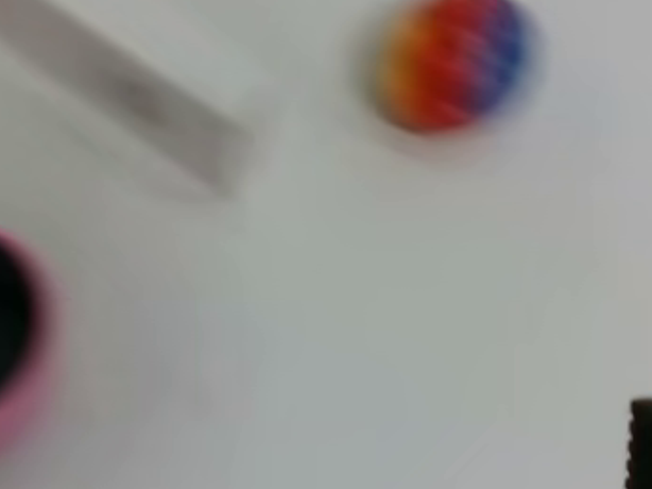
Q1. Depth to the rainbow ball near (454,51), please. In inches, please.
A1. 18.6 in.

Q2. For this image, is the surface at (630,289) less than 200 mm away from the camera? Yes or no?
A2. No.

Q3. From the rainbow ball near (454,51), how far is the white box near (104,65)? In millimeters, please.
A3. 142 mm.

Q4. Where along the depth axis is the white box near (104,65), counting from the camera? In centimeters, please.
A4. 45.6 cm.

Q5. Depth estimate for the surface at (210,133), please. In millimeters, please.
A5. 450 mm.

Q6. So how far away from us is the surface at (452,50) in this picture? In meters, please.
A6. 0.472 m.

